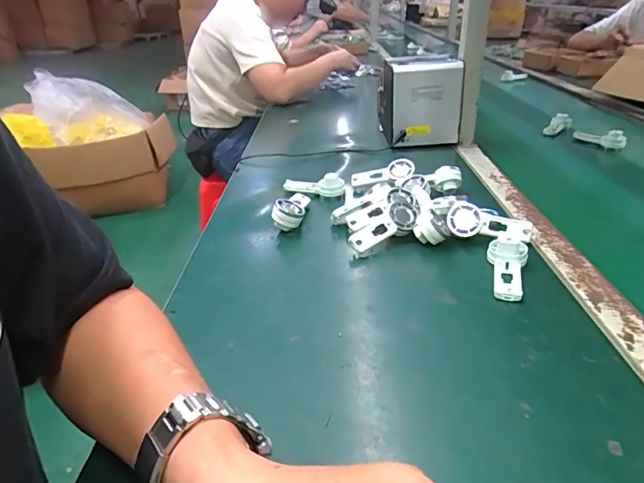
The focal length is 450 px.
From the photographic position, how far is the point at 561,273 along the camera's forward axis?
0.467 m

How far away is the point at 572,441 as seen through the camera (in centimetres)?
29.7

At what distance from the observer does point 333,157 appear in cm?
85.4

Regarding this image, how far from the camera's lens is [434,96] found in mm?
804

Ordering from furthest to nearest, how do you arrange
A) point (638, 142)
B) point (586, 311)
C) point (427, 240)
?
point (638, 142), point (427, 240), point (586, 311)

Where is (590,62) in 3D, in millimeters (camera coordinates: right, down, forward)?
(843, -562, 1424)

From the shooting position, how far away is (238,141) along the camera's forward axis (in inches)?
54.68

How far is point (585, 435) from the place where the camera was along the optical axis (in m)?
0.299

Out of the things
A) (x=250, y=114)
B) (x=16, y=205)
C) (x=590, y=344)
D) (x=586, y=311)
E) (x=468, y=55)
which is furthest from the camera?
(x=250, y=114)

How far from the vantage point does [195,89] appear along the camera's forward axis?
1.375 metres

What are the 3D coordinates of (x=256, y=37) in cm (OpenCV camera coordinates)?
(-18.0, -55.8, 124.0)

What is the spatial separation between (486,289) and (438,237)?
3.58 inches

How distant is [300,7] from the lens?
50.54 inches

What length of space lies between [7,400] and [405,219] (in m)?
0.426

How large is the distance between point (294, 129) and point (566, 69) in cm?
99.0

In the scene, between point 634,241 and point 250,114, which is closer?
point 634,241

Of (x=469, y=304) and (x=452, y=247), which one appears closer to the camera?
(x=469, y=304)

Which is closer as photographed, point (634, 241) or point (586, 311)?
point (586, 311)

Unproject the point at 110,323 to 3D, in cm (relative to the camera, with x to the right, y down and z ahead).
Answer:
(-14.6, 5.7, 31.4)

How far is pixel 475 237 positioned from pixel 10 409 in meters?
0.460

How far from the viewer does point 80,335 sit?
0.312m

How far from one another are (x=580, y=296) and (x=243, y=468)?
360mm

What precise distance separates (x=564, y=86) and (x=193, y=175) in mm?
1996
